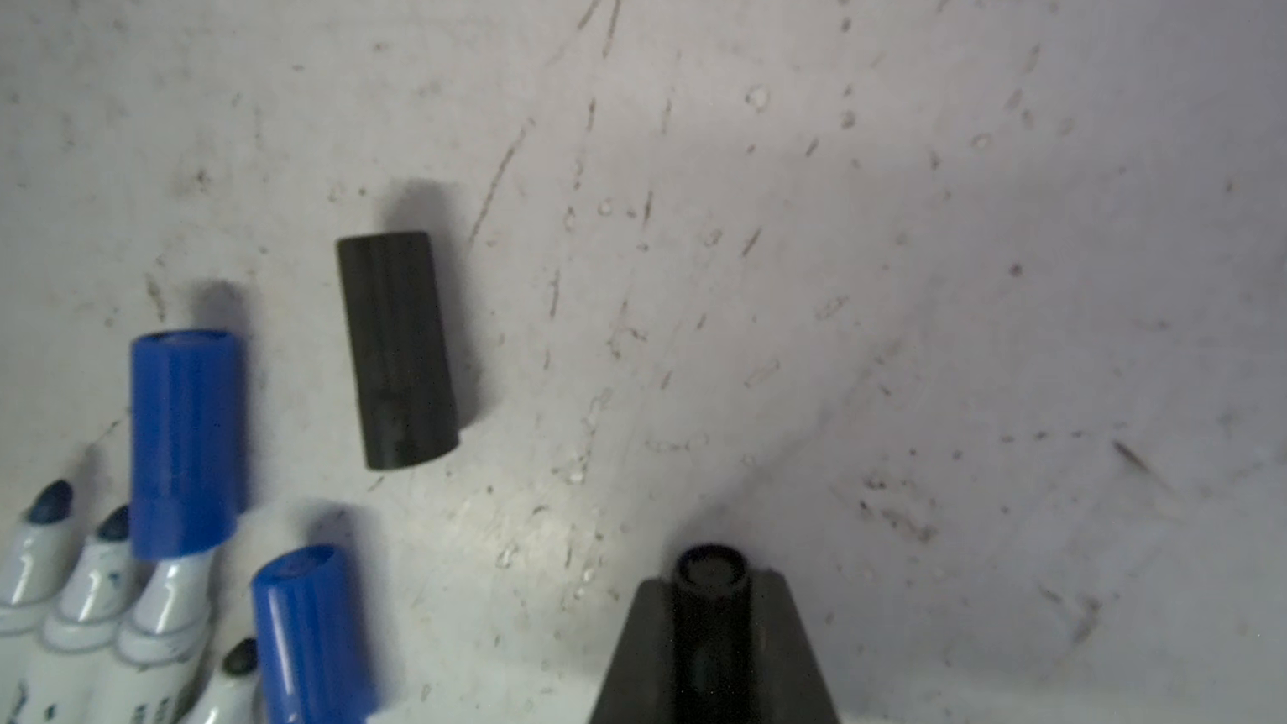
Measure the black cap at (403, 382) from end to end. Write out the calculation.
True size ~ 3.3 cm
Endpoints: (380, 234), (416, 463)
Size in pixels = sqrt((416 - 380)**2 + (463 - 234)**2) = 232 px
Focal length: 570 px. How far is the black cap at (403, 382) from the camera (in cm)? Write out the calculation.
Depth = focal length * true size / size in pixels = 570 * 3.3 / 232 = 8.1 cm
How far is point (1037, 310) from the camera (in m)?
0.087
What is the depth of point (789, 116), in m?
0.087
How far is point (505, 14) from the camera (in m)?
0.089
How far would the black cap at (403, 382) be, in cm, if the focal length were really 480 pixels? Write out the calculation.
Depth = focal length * true size / size in pixels = 480 * 3.3 / 232 = 6.8 cm
